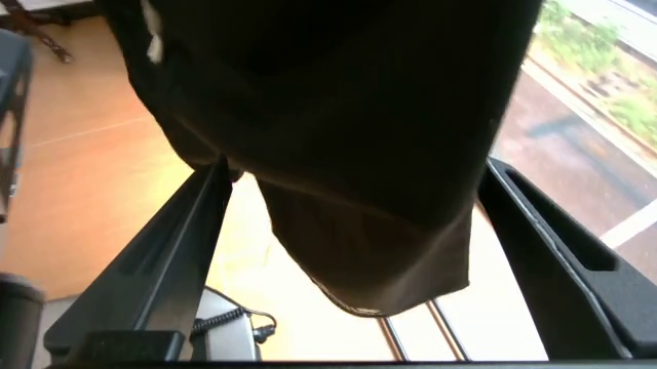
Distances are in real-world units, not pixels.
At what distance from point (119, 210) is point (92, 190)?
165mm

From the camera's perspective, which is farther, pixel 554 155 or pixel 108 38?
pixel 108 38

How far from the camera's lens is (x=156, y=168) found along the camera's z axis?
4.248 feet

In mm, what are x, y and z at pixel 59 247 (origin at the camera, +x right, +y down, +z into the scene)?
(-875, 204, 1084)

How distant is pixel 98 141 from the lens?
139.3cm

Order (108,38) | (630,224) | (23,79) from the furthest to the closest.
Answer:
1. (108,38)
2. (630,224)
3. (23,79)

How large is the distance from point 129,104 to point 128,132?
206 mm

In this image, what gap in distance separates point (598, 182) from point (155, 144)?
1.560 metres

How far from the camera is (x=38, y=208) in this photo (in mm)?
1182

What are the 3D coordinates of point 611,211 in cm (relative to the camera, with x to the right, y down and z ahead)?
(80.5, 7.2, 90.4)

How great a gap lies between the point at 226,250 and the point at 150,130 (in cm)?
69.7

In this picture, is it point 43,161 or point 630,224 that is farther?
point 43,161

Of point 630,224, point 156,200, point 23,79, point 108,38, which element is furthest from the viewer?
point 108,38

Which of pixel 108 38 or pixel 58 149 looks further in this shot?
pixel 108 38

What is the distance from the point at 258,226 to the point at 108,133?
83.3 cm

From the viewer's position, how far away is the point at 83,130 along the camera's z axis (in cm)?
144.0

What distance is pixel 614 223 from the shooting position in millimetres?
907

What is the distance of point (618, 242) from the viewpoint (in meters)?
0.913

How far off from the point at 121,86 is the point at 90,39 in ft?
1.969

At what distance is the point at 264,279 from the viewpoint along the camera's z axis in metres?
1.055

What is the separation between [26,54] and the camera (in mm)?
453

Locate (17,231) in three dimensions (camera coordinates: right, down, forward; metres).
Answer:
(-1.049, 0.155, 1.126)

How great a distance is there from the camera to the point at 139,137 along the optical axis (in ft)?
4.598
